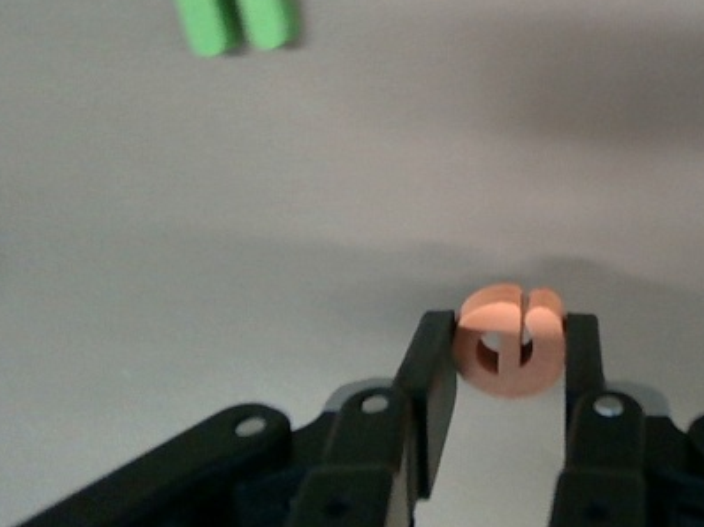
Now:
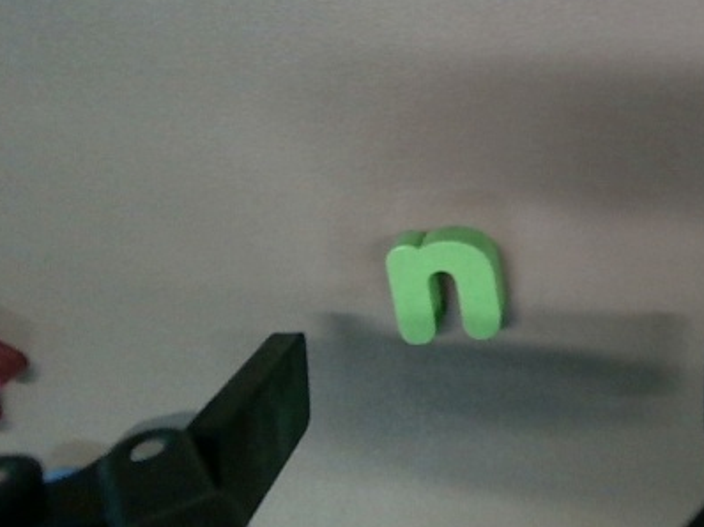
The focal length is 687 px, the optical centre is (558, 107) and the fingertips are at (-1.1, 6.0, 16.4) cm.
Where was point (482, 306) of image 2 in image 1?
[263, 14]
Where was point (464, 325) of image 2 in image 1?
[247, 36]
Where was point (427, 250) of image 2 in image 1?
out of view
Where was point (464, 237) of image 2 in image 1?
out of view
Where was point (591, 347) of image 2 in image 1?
[395, 85]
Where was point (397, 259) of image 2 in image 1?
out of view
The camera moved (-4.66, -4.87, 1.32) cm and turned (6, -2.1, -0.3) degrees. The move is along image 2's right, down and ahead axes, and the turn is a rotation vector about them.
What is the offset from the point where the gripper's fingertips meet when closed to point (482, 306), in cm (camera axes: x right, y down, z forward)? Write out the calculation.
In image 1: (263, 14)
Lens distortion: small
Corrected for the turn = (263, 14) rotated by (-6, 2.1, 0.3) degrees = (295, 86)
Shift in y = 86 - 306 = -220 px
Pixels from centre = 86 - 107 = -21 px
Depth = (focal length * move down - pixels from centre * move ahead) / shift = (687 * (-4.87) - (-21) * 1.32) / (-220) = (-3345.69 - (-27.72)) / (-220) = -3317.97 / (-220) = 15.1 cm
Right of the camera = (x - centre x) * depth / focal length = (482 - 558) * 15.1 / 687 = -1.7 cm
Down from the camera = (y - centre y) * depth / focal length = (306 - 107) * 15.1 / 687 = 4.4 cm
From the fingertips = (right, down, depth) - fingertips = (-1.7, 4.4, 15.1) - (-1.1, 6.0, 16.4) = (-0.6, -1.6, -1.3) cm
Between the fingers? maybe
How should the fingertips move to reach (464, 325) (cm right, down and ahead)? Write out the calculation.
In image 1: (247, 36)
Lens distortion: small
Corrected for the turn = (247, 36) rotated by (-6, 2.1, 0.3) degrees = (279, 107)
Shift in y = 107 - 325 = -218 px
Pixels from centre = 107 - 107 = 0 px
Depth = (focal length * move down - pixels from centre * move ahead) / shift = (687 * (-4.87) - 0 * 1.32) / (-218) = (-3345.69 - 0) / (-218) = -3345.69 / (-218) = 15.3 cm
Right of the camera = (x - centre x) * depth / focal length = (464 - 558) * 15.3 / 687 = -2.1 cm
Down from the camera = (y - centre y) * depth / focal length = (325 - 107) * 15.3 / 687 = 4.9 cm
From the fingertips = (right, down, depth) - fingertips = (-2.1, 4.9, 15.3) - (-1.1, 6.0, 16.4) = (-1.0, -1.1, -1.1) cm
Between the fingers? maybe
